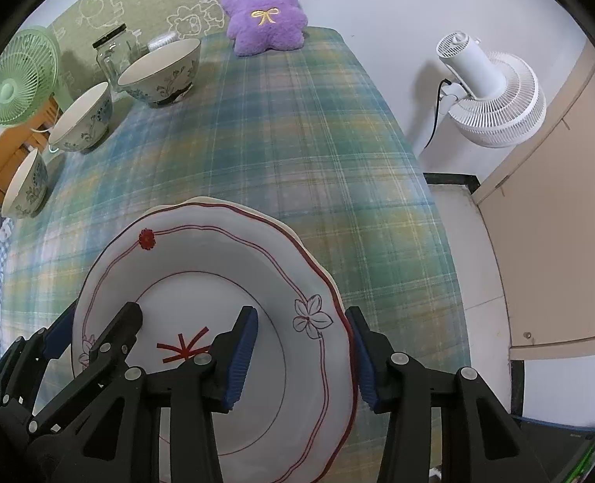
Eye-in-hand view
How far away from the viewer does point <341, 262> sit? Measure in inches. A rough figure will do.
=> ~7 inches
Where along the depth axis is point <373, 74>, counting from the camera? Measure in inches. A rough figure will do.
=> ~20 inches
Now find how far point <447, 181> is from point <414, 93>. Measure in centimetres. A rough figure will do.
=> ~66 centimetres
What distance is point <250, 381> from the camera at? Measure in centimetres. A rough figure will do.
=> ~11 centimetres
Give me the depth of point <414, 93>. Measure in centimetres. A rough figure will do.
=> ~56 centimetres
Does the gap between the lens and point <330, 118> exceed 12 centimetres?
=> yes
